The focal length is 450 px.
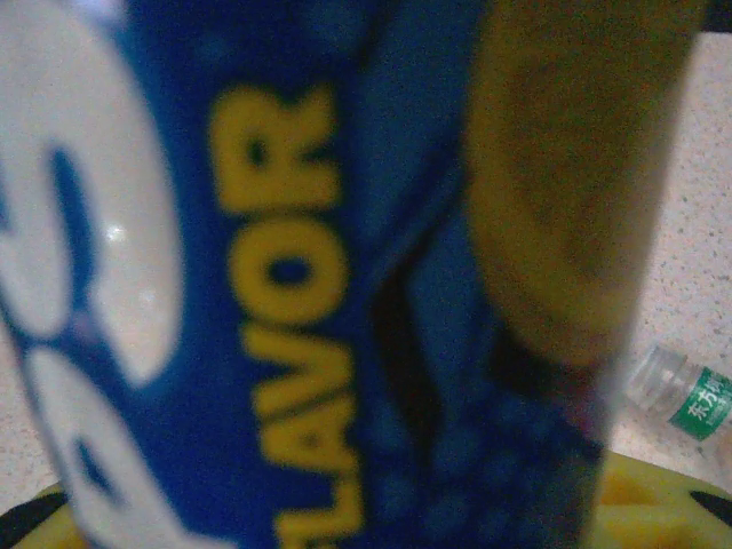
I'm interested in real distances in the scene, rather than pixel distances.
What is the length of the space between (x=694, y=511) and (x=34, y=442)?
18.72 inches

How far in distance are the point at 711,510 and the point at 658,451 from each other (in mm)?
270

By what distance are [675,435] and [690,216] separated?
17.5cm

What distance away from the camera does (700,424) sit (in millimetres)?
244

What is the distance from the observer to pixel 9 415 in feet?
1.317

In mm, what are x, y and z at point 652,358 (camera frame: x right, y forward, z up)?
(168, 262, -47)

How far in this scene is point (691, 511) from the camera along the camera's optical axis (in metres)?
0.058

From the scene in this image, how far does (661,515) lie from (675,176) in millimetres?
401

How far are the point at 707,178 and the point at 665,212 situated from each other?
48 millimetres

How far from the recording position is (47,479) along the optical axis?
36.1 centimetres

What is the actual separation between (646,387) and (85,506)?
286mm

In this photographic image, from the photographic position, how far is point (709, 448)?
0.270 meters

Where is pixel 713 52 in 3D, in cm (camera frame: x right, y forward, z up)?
(33.4, 42.9, 21.9)

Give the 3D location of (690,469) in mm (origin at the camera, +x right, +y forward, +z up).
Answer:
(196, 269, -116)

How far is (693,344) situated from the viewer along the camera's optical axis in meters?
0.304

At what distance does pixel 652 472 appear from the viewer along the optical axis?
68 mm

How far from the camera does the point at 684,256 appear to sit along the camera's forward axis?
336mm

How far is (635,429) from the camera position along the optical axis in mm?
287
